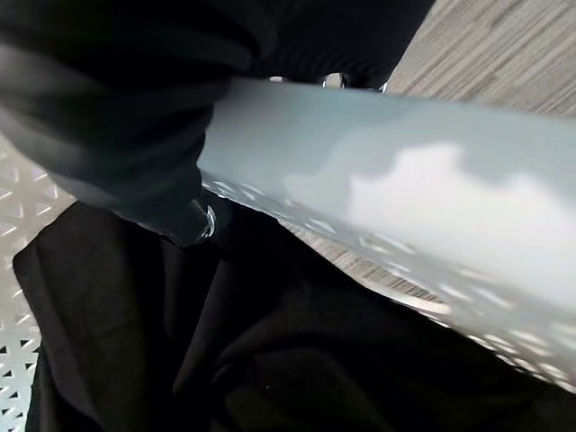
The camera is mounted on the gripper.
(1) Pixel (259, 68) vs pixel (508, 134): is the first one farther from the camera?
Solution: Yep.
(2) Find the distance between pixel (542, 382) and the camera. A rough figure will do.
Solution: 8 centimetres.
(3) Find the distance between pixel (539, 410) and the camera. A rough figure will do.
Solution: 8 centimetres.
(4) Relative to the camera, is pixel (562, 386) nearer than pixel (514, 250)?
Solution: Nope.
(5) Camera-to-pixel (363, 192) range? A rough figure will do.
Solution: 6 centimetres.
